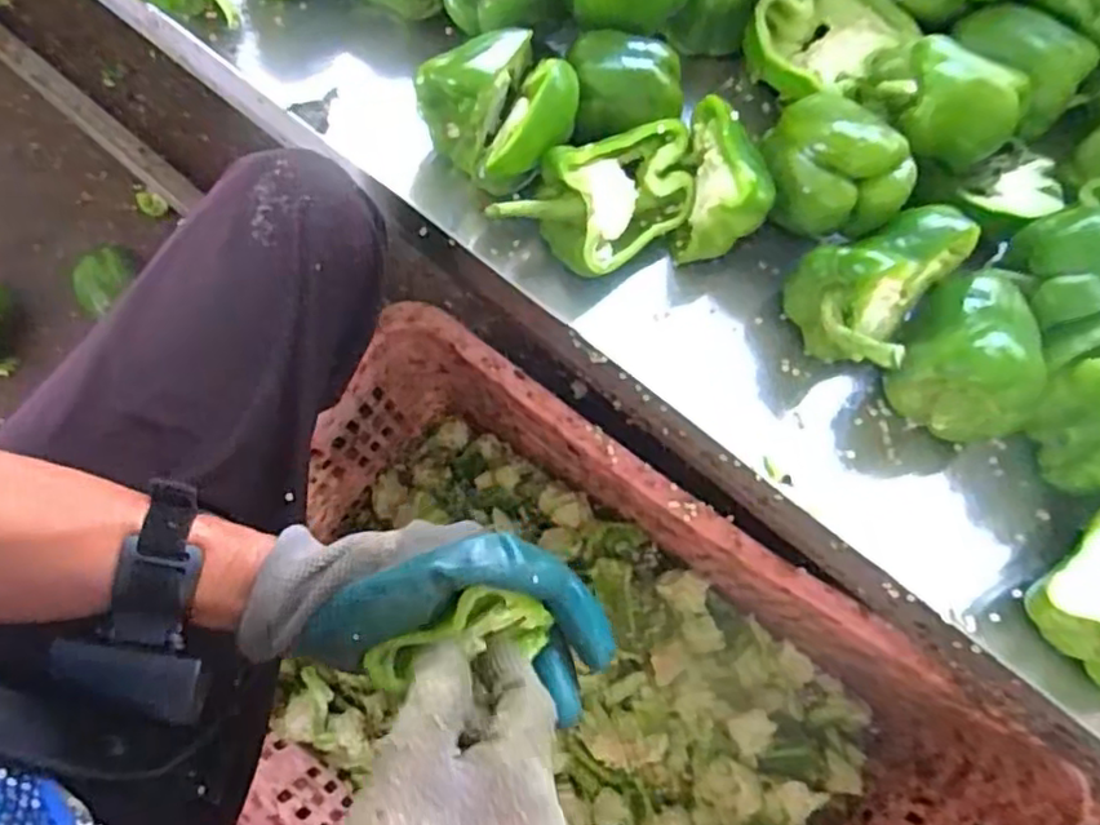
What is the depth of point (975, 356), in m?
0.404
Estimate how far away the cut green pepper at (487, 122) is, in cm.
48.4
